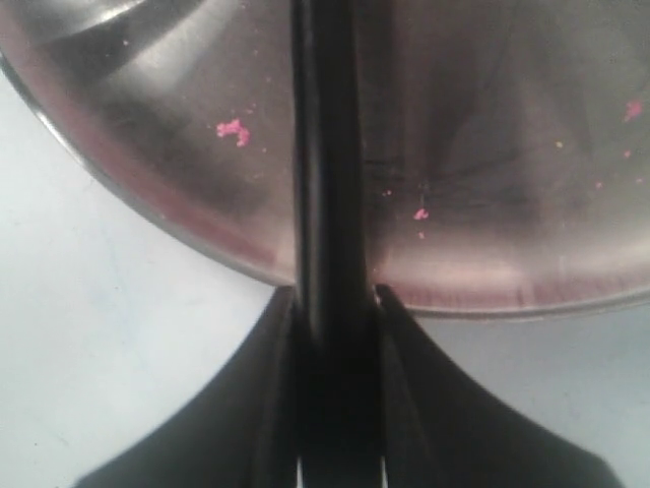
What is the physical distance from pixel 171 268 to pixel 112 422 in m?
0.06

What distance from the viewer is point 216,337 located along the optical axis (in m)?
0.15

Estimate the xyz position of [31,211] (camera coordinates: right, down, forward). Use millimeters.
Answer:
(-89, -3, 154)

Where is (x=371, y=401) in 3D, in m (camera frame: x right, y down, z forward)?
(0.010, 0.038, 0.106)

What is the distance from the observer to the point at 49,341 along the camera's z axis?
0.16 meters

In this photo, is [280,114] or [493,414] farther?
[280,114]

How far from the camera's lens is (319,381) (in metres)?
0.11

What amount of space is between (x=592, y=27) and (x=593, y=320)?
0.07 metres

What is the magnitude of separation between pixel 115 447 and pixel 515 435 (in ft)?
0.48

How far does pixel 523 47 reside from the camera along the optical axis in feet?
0.36

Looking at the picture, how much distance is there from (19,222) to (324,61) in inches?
4.30

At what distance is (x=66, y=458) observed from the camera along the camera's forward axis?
0.17 metres

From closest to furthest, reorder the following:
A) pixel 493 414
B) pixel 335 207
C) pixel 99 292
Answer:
pixel 493 414 < pixel 335 207 < pixel 99 292

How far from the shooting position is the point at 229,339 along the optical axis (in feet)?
0.48

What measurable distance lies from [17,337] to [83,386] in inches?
1.09

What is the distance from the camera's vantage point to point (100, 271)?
6.04 inches

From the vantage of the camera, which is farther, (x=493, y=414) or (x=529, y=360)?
(x=529, y=360)

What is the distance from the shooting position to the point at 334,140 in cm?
11.1

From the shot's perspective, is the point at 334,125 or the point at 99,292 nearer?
the point at 334,125

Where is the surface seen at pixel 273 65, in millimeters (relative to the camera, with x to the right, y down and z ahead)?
(-12, -38, 123)

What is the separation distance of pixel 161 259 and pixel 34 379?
68 mm

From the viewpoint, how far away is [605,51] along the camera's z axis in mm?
107

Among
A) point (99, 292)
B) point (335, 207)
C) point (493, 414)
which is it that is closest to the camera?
point (493, 414)
